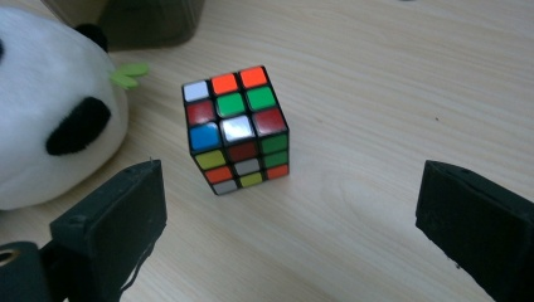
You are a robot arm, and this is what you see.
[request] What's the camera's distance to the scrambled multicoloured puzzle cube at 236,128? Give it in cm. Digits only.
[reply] 15.2
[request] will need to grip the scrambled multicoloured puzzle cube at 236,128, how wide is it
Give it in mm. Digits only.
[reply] 55
